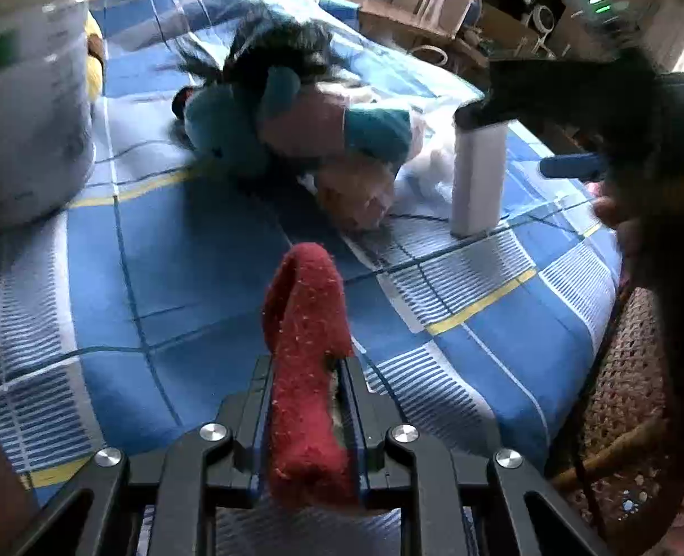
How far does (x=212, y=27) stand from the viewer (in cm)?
41.1

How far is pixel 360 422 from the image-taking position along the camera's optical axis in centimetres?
7.9

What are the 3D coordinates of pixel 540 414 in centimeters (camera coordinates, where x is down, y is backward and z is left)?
(8.6, -18.2, -12.8)

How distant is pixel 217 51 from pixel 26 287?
0.386 m

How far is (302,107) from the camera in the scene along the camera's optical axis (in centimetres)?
19.0

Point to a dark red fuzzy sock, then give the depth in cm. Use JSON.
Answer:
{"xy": [306, 332], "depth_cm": 10.6}

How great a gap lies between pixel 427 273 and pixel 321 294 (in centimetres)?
13.4

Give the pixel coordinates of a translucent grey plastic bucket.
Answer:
[10,106]

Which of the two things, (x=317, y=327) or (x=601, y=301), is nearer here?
(x=317, y=327)

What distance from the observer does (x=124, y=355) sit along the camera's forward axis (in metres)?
0.128

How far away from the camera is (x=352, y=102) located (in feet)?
0.652

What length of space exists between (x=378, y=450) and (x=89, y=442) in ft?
0.377

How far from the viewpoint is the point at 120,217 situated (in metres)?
0.176

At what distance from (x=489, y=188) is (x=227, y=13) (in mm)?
489

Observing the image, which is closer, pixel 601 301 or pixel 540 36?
pixel 601 301

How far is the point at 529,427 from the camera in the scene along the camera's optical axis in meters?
0.174

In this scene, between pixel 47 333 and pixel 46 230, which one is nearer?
pixel 47 333

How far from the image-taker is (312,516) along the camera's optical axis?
117mm

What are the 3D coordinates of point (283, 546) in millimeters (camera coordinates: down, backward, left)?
(107, -106, 20)
